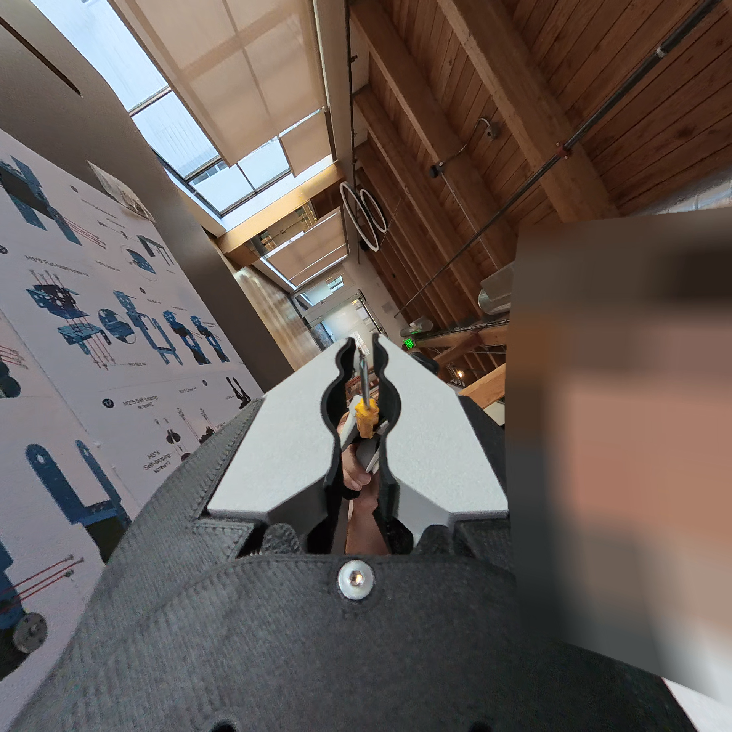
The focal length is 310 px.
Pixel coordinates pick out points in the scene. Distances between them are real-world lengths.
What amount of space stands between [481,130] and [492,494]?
13.018ft

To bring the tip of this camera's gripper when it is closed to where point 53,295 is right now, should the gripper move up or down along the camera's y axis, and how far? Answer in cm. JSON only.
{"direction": "up", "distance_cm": 2.1}

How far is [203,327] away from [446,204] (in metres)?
4.93

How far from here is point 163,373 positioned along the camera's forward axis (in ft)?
0.66

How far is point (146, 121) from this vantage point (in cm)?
359.0

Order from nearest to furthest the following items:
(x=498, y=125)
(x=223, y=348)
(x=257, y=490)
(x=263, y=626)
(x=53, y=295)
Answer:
(x=263, y=626) < (x=257, y=490) < (x=53, y=295) < (x=223, y=348) < (x=498, y=125)

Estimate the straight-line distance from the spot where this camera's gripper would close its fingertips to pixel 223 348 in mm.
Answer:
217

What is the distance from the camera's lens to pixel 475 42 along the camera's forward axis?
2.21 metres

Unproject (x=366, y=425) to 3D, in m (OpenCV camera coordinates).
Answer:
(0.000, 0.048, 0.245)

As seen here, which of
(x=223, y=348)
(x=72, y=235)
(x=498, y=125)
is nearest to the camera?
(x=72, y=235)

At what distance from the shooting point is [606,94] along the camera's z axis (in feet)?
6.38

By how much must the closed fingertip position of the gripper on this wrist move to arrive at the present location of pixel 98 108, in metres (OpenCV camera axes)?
(-0.334, -0.307, 0.231)

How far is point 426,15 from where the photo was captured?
9.421ft

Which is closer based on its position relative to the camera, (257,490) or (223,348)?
(257,490)

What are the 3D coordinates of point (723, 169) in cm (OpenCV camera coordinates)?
(141.3, -77.6, 121.2)

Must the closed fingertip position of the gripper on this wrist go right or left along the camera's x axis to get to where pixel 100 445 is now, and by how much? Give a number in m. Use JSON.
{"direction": "left", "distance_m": 0.113}

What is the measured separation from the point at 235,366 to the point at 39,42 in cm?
41.3

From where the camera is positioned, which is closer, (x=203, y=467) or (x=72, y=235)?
(x=203, y=467)

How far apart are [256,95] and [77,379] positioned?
201.71 inches

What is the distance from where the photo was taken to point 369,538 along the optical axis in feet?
1.20

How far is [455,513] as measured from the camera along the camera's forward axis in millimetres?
64

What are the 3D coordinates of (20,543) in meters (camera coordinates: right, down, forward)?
(-0.094, 0.048, 0.083)

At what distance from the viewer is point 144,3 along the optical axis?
2551 mm

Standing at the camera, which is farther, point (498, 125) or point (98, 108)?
point (498, 125)

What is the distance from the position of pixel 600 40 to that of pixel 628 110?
0.43m

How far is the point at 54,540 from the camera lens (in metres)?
0.09

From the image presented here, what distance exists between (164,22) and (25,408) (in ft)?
14.34
